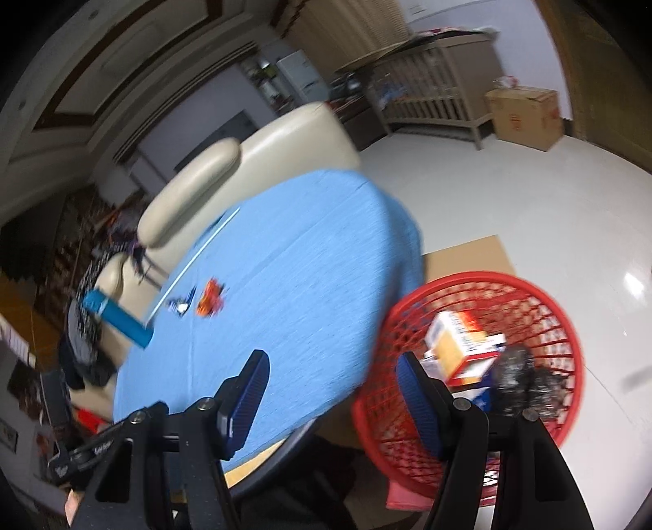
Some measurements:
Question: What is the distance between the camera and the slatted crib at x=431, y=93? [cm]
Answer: In this image, the depth of the slatted crib at x=431, y=93 is roughly 130.4 cm.

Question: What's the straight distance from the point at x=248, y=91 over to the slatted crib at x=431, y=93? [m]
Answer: Taking depth into account, the point at x=248, y=91 and the slatted crib at x=431, y=93 are 3.677 m apart.

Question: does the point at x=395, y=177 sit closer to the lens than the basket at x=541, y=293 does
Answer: no

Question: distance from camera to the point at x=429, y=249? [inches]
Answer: From the lens, the point at x=429, y=249 is about 42.4 in away.

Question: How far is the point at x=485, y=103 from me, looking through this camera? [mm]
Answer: Along the camera's viewing axis, the point at x=485, y=103 is 1127 mm out.

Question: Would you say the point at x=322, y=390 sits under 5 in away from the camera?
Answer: no

